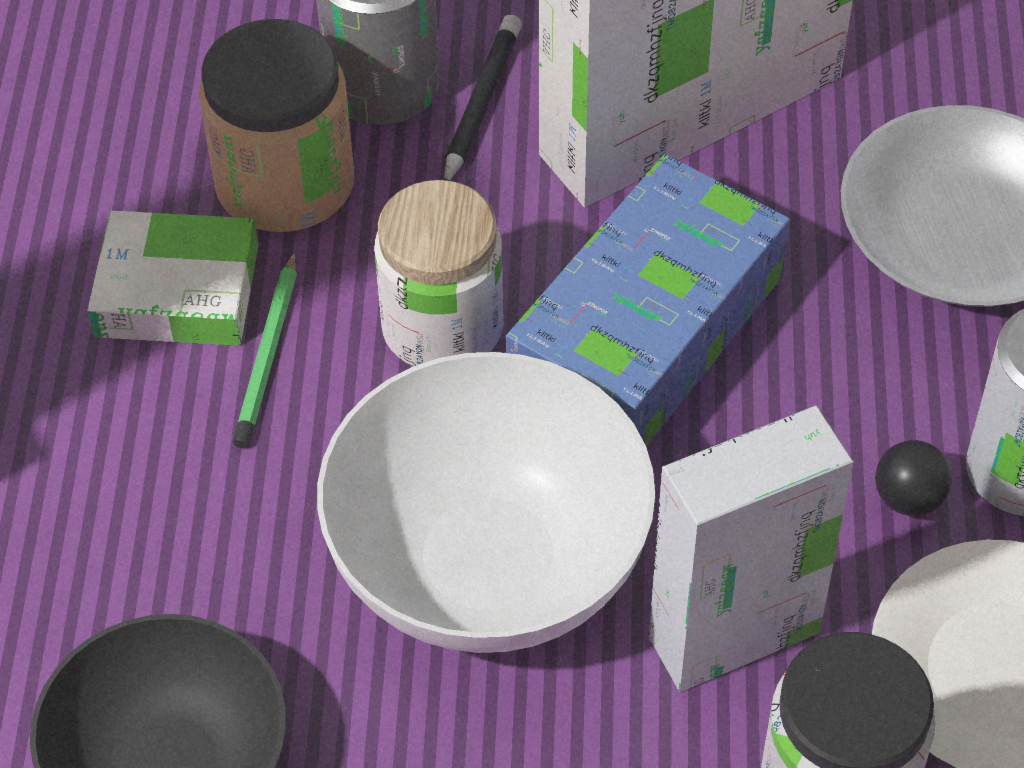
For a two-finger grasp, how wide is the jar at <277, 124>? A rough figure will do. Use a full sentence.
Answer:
The real-world width of the jar at <277, 124> is close to 9 cm.
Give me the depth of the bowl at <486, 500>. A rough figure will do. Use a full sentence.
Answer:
The depth of the bowl at <486, 500> is 135 cm.
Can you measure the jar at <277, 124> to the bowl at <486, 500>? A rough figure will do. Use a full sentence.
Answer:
The straight-line distance between the jar at <277, 124> and the bowl at <486, 500> is 25 cm.
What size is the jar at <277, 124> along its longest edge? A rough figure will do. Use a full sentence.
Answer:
Taking its longest dimension, the jar at <277, 124> measures about 13 cm.
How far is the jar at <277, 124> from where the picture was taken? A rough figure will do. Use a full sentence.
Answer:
The distance from the camera to the jar at <277, 124> is 138 cm.
